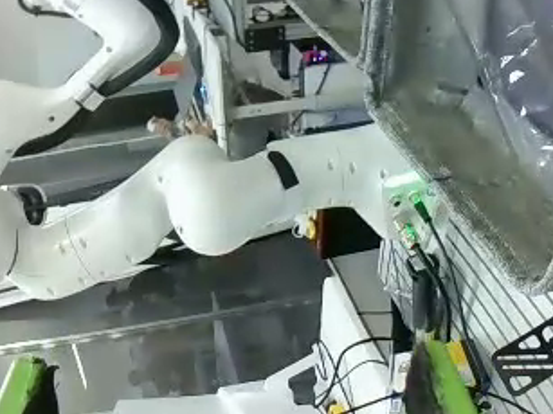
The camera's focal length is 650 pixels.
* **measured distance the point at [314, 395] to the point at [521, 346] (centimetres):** 59.2
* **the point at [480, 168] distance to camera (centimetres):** 44.1
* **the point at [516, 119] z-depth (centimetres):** 47.2
